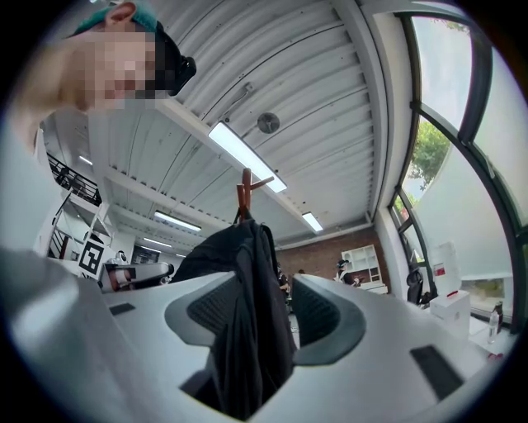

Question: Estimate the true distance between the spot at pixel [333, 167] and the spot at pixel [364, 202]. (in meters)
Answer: around 1.84 m

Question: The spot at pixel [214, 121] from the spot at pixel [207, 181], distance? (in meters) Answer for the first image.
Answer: around 1.17 m

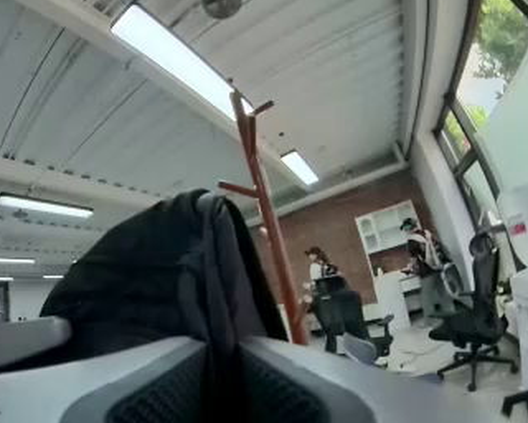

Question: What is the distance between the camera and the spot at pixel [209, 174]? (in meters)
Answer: around 3.65 m

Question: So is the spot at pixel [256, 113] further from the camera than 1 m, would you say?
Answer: no

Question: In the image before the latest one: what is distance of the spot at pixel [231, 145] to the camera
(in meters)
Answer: around 1.16 m

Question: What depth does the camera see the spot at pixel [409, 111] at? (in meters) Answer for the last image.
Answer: around 2.93 m

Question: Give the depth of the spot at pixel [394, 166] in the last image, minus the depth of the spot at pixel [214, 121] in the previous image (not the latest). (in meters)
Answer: 3.08 m

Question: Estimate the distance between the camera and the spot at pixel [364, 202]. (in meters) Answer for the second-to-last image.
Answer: around 2.83 m

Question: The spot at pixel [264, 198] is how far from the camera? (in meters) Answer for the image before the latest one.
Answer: around 2.65 m

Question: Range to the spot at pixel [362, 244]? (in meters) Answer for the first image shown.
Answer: around 3.37 m

